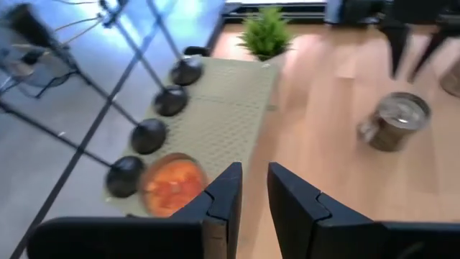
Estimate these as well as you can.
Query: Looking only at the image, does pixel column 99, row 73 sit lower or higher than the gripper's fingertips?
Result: Pixel column 99, row 73 is higher in the image.
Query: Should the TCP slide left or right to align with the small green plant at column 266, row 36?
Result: Right, no doubt.
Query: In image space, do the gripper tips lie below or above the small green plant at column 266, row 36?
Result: The gripper tips appear below the small green plant at column 266, row 36 in the 2D image.
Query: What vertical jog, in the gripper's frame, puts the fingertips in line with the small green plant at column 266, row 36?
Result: Move the gripper 7.8 cm up.
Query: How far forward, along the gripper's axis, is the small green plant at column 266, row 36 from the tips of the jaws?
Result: Roughly 43.3 cm ahead of the tips.
